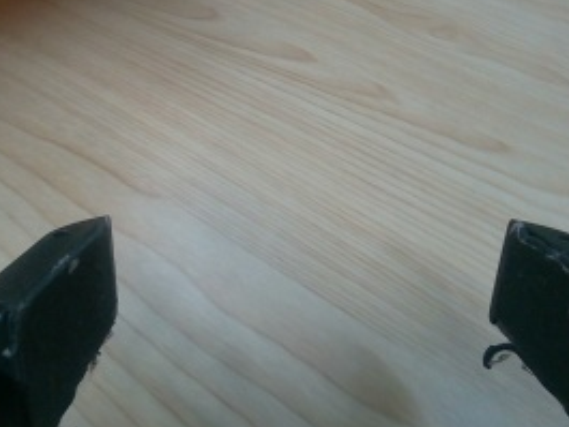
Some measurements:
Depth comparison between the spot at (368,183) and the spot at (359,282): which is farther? spot at (368,183)
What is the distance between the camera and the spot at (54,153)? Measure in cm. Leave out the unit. 15.3
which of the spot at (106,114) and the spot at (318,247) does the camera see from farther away spot at (106,114)
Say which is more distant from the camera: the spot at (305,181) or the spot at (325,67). spot at (325,67)
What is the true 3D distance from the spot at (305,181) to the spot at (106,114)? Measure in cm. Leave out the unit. 7.6
